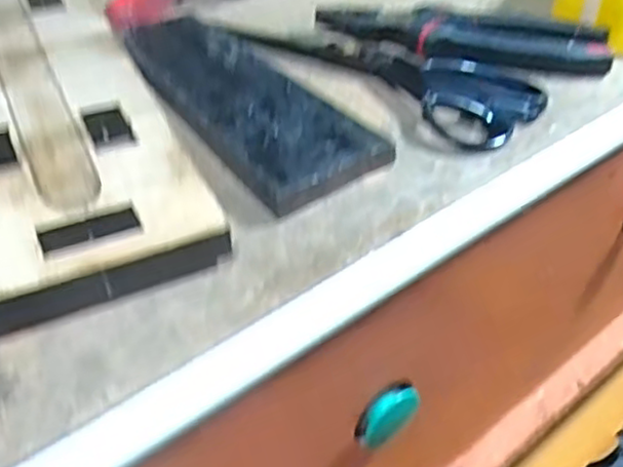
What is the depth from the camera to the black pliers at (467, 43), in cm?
48.8
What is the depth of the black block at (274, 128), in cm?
42.2
